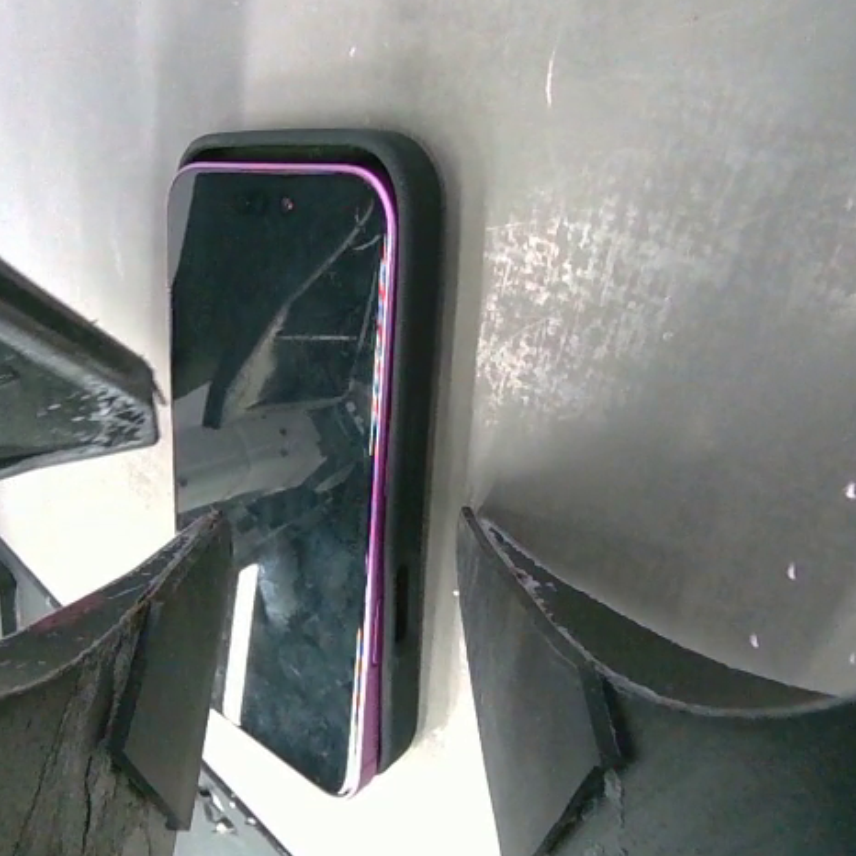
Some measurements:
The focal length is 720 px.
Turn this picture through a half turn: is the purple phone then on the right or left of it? Right
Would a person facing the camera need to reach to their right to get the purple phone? Yes
